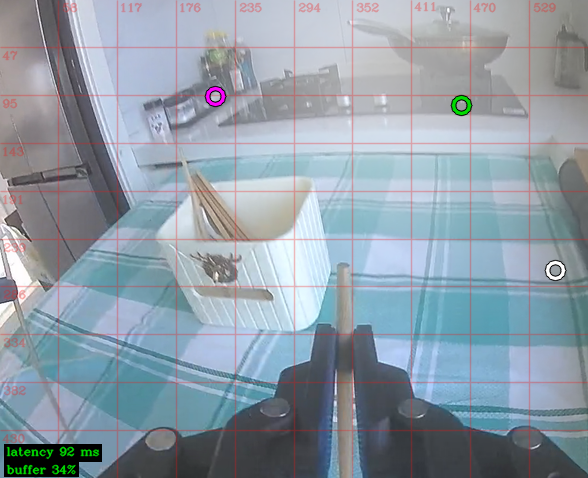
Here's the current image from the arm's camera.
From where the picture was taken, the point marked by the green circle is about 73.8 centimeters away.
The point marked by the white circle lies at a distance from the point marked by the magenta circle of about 108.9 centimeters.
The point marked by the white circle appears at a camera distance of 36.9 centimeters.
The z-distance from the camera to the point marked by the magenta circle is 114.0 centimeters.
